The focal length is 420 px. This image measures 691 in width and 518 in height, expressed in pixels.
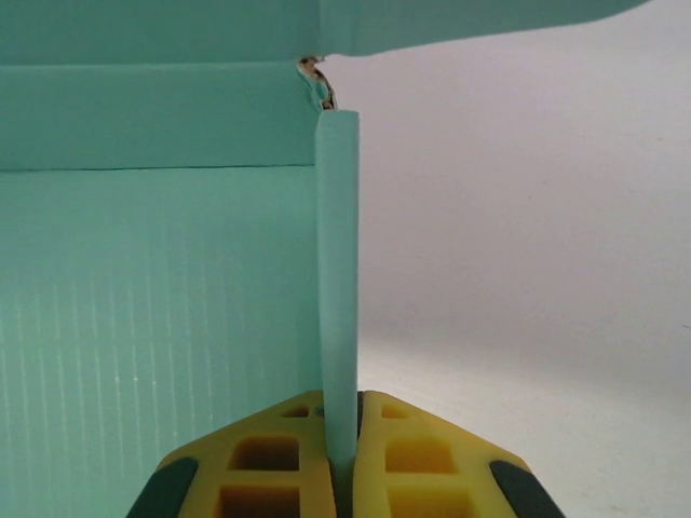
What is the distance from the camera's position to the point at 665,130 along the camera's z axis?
7.68 inches

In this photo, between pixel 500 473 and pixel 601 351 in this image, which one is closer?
pixel 500 473

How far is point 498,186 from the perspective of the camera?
20.7 cm

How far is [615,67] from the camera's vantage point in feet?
0.679

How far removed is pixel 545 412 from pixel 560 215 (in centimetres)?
9.0

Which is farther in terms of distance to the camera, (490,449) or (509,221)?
(509,221)

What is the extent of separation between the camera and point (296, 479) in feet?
0.197

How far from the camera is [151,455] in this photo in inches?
5.00

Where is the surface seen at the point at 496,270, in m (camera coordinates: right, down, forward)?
(0.070, 0.006, 0.199)

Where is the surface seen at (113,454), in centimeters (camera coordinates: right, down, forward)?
(-7.1, 6.0, 12.7)

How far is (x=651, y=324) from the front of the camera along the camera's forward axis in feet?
0.586

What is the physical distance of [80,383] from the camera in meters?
0.128

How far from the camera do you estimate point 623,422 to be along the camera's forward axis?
0.173m

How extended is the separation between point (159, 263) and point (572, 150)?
0.624 ft

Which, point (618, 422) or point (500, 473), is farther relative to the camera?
point (618, 422)

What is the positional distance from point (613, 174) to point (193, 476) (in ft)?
0.696

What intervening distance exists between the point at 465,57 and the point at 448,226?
0.314ft
